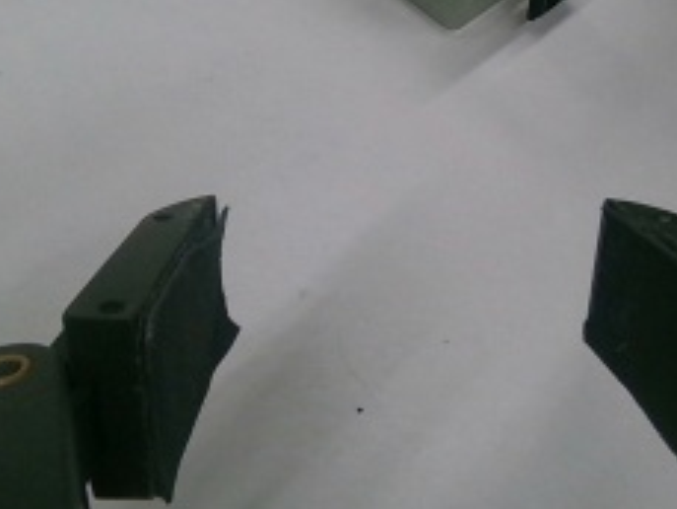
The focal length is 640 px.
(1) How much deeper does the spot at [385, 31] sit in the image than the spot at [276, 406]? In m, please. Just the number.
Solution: 0.055
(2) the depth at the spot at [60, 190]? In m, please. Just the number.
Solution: 0.151
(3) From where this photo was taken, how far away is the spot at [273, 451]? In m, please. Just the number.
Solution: 0.132
